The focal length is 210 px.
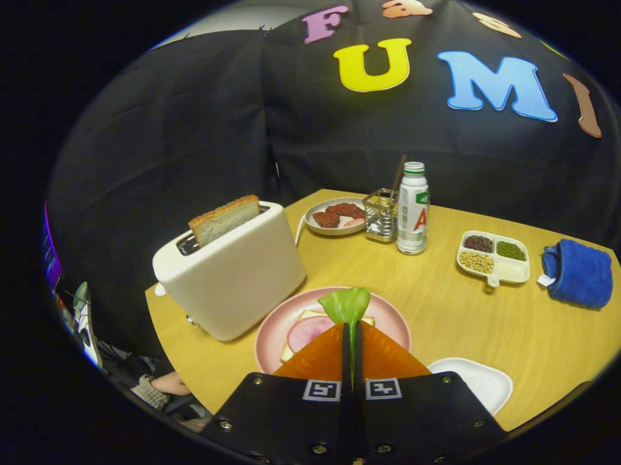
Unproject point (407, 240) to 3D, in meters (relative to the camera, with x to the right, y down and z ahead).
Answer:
(0.198, 0.018, 0.403)

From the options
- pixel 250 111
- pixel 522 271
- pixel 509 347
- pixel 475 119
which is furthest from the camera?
pixel 250 111

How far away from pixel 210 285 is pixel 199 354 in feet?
0.622

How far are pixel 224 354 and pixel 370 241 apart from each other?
1.393 feet

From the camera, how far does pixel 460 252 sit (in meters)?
0.347

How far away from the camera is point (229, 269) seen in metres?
0.277

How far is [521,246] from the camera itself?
0.289 metres

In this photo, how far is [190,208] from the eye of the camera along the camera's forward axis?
84.2cm

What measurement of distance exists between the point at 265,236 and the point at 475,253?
39.7 centimetres

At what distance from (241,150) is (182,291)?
898 mm

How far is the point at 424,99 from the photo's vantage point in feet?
1.545

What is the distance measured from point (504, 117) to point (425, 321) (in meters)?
0.674

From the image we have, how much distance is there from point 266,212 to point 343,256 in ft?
0.738

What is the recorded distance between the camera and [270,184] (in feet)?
3.648

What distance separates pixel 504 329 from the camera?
183 millimetres

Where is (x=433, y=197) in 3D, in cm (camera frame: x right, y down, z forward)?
(40.6, -14.3, 61.9)

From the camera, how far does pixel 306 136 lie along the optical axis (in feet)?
2.781

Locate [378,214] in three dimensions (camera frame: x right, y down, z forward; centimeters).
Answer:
(15.4, -5.0, 46.8)

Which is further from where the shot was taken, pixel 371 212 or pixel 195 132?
pixel 195 132

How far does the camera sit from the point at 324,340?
11.1 cm

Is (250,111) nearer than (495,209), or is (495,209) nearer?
(495,209)

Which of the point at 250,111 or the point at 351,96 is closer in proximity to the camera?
the point at 351,96

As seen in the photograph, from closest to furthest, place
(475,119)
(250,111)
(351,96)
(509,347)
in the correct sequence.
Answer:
1. (509,347)
2. (475,119)
3. (351,96)
4. (250,111)
